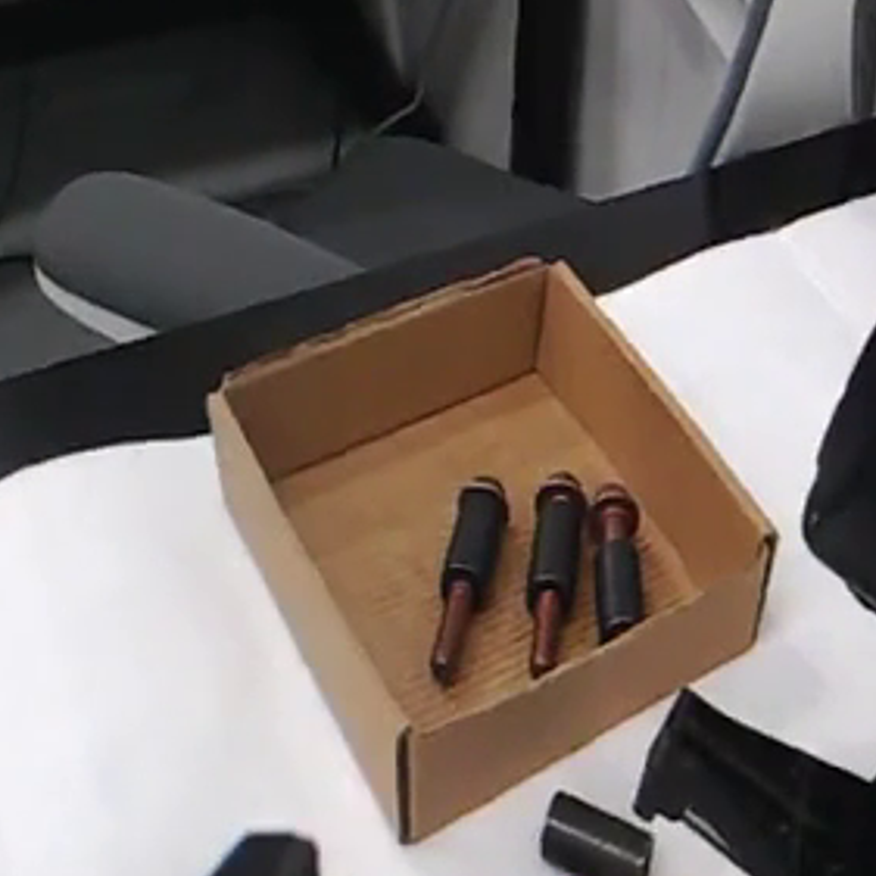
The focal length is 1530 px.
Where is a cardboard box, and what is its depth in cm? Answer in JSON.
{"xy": [350, 441], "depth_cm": 54.7}
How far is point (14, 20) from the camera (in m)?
1.969
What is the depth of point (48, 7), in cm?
197.3
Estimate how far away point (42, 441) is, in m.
0.541
